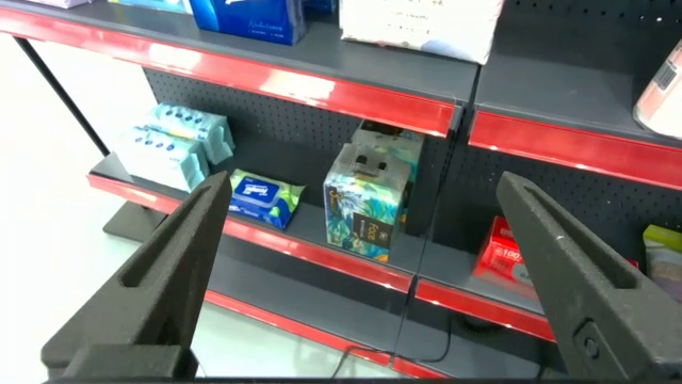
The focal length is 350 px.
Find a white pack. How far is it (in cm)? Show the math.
Pixel: (441, 27)
Endpoints: (343, 32), (493, 32)
Span in pixels = 493 - 343 = 150 px
True span ≈ 19.4 cm
Depth = focal length × true span / span in pixels = 350 × 19.4 / 150 = 45.3 cm
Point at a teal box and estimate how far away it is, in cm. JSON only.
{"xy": [368, 175], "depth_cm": 60.5}
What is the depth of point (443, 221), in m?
0.780
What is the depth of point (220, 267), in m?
1.092
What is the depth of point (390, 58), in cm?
46.2
